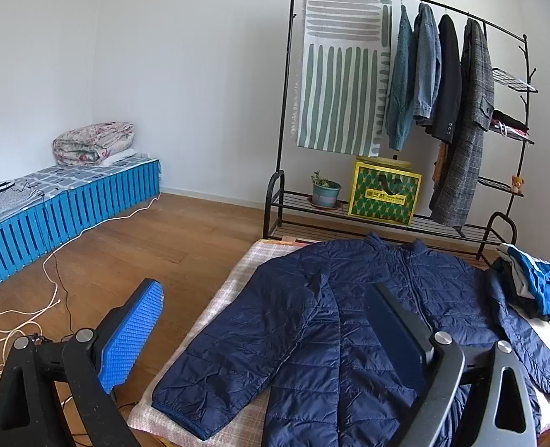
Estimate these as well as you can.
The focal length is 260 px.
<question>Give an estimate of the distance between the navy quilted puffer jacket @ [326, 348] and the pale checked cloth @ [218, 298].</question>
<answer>0.28m</answer>
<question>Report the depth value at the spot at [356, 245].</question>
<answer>0.77m</answer>
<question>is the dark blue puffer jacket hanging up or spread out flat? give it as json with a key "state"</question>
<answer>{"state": "spread out flat"}</answer>
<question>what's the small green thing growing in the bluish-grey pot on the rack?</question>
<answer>a potted plant</answer>
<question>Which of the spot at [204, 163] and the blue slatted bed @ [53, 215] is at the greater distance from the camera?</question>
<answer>the spot at [204, 163]</answer>
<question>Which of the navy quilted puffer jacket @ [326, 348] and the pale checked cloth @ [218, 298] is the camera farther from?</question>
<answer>the pale checked cloth</answer>
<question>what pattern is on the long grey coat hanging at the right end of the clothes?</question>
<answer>plaid checks</answer>
